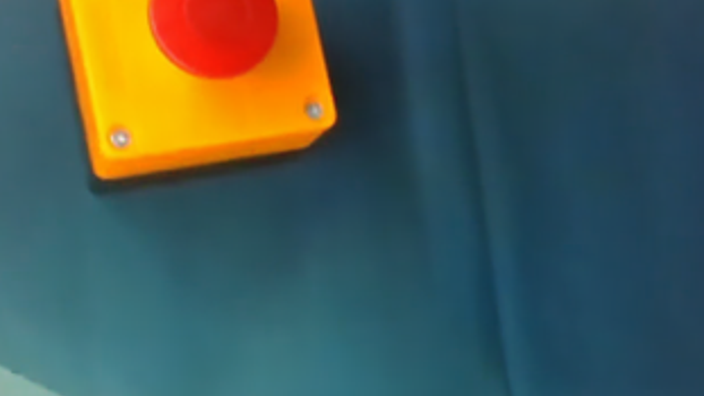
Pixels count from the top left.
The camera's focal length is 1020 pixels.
The distance from the camera to point (379, 315) is 39.7 cm.
The distance from the camera to point (295, 283) is 39.0 cm.
The distance from the camera to point (560, 130) is 43.6 cm.
